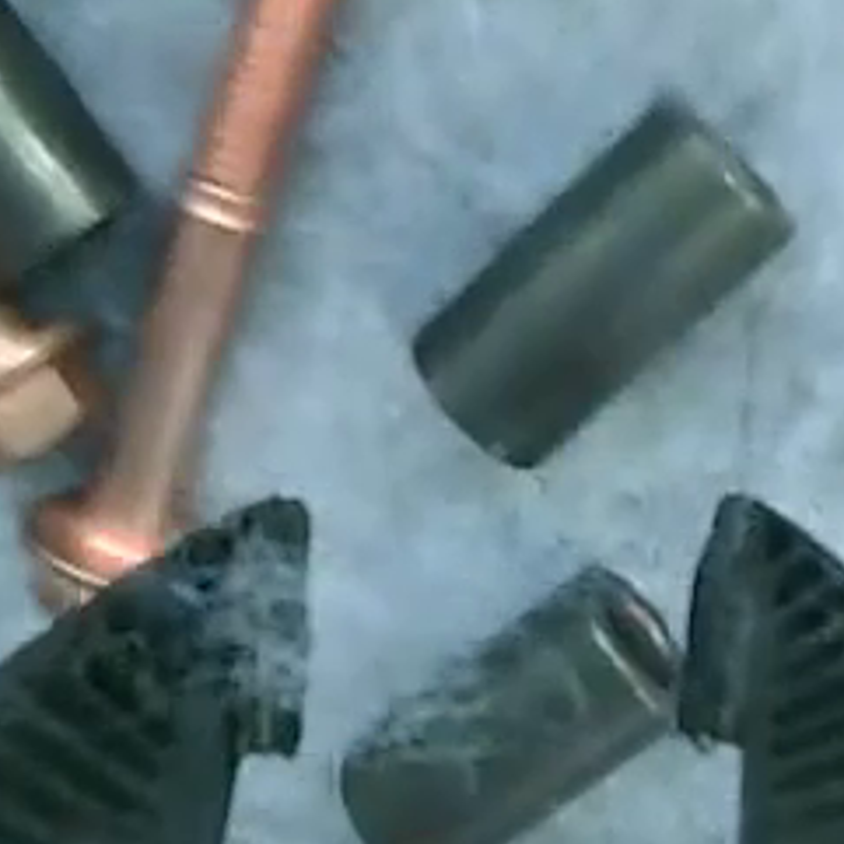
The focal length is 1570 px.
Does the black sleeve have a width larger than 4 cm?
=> no
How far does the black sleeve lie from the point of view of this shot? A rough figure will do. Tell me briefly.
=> Looks like 15 cm.
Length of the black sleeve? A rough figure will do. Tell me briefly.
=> 4 cm, roughly.
